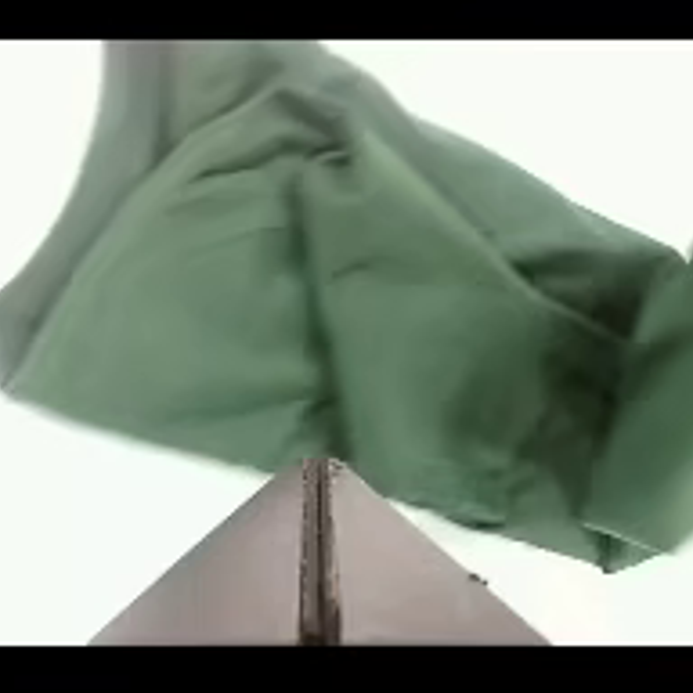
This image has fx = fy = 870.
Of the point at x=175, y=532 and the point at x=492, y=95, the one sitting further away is the point at x=492, y=95.
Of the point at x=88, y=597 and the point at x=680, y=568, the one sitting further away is the point at x=680, y=568.
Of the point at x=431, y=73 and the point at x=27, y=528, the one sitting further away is the point at x=431, y=73.
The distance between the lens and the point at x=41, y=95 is 33 cm.
